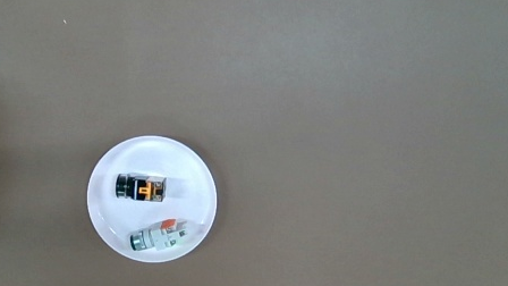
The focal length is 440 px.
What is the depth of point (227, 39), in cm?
60.7
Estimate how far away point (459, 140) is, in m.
0.619
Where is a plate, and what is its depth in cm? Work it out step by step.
Location: (147, 156)
Edges: (86, 198), (216, 198)
Apparent size = 216 − 86 = 130 px
True size ≈ 18.3 cm
Distance = focal length × true size / apparent size = 440 × 18.3 / 130 = 61.9 cm
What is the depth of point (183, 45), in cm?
61.0
